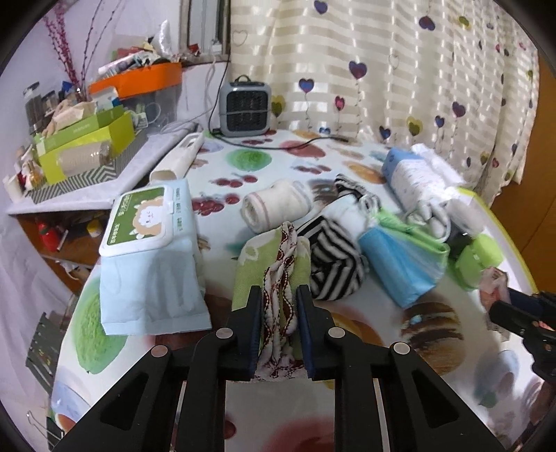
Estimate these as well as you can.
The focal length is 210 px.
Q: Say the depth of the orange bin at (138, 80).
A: Roughly 35.9 centimeters
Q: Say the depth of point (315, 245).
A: Roughly 18.4 centimeters
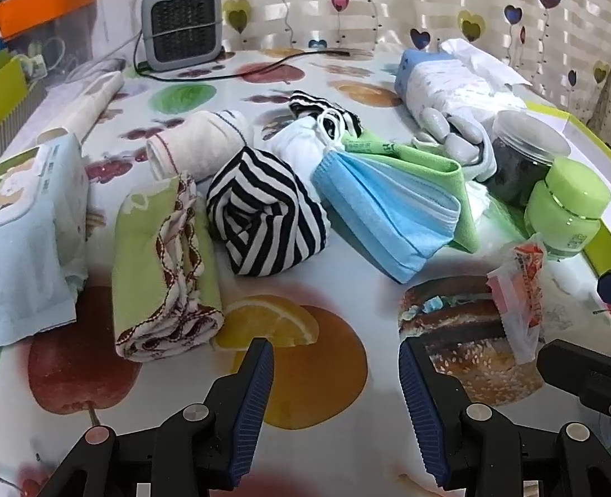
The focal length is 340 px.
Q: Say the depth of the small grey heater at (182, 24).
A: Roughly 39.5 centimeters
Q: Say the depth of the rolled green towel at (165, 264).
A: Roughly 14.6 centimeters
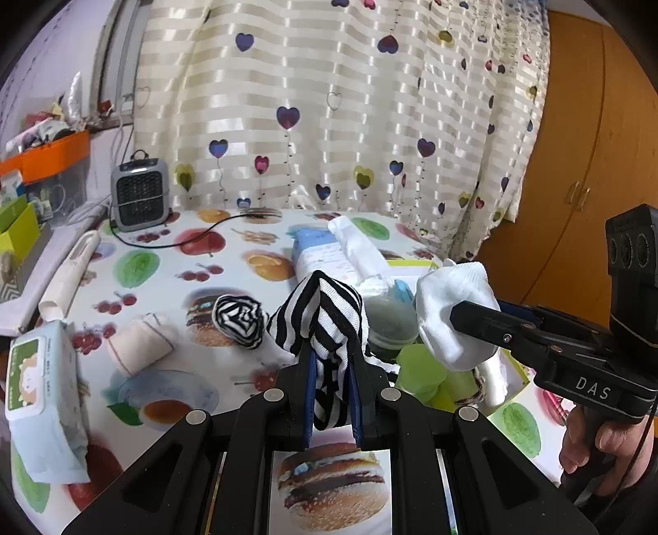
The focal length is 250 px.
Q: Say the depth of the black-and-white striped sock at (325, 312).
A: Roughly 11.0 centimeters
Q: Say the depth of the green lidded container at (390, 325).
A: Roughly 25.1 centimeters
